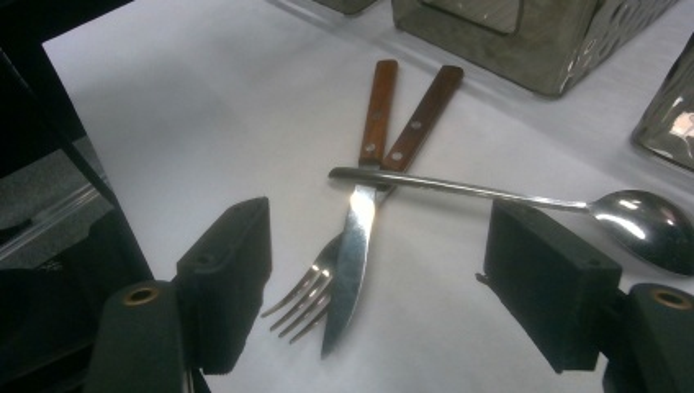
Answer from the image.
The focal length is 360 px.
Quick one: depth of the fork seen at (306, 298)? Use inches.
6.8
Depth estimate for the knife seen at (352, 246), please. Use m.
0.179
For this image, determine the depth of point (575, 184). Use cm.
18.5
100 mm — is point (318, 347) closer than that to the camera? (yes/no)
no
